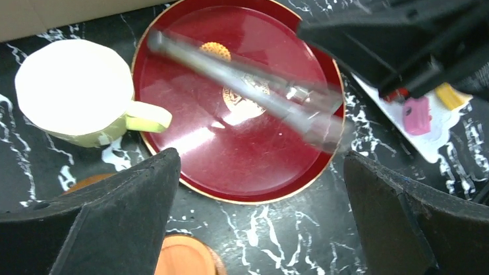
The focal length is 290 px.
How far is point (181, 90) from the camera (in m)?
0.373
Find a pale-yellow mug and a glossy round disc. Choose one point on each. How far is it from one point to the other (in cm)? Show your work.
Pale-yellow mug: pixel (73, 80), depth: about 23.1 cm
Glossy round disc: pixel (250, 162), depth: about 38.4 cm
Gap across the image: about 16.3 cm
Depth gap = 38.4 - 23.1 = 15.3 cm
Distance = sqrt(gap across the image^2 + depth gap^2) = sqrt(16.3^2 + 15.3^2) = 22.4 cm
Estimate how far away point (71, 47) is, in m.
0.235
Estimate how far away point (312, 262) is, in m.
0.386
